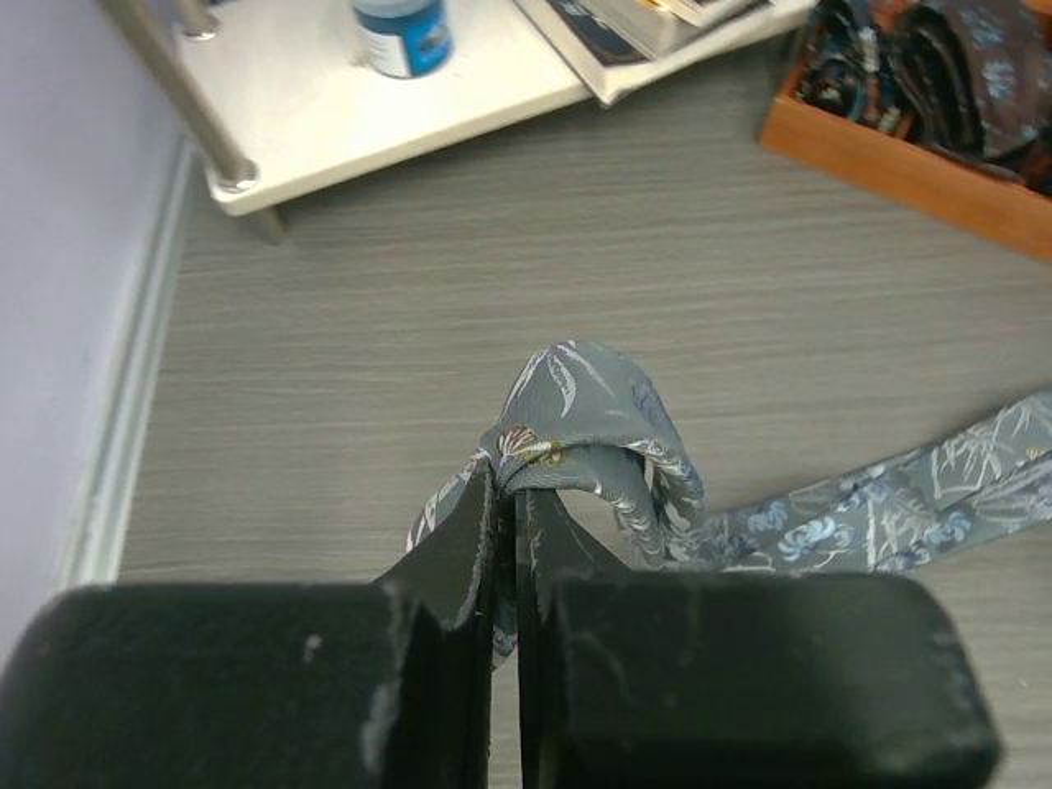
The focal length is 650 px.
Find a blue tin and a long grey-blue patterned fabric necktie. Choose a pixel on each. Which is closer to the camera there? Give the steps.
Blue tin: pixel (406, 32), depth ≈ 43.6 cm
Long grey-blue patterned fabric necktie: pixel (582, 426), depth ≈ 14.1 cm
Compare the depths: 14.1 < 43.6
Answer: long grey-blue patterned fabric necktie
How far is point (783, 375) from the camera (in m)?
0.435
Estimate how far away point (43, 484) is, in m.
0.459
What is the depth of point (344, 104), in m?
0.465
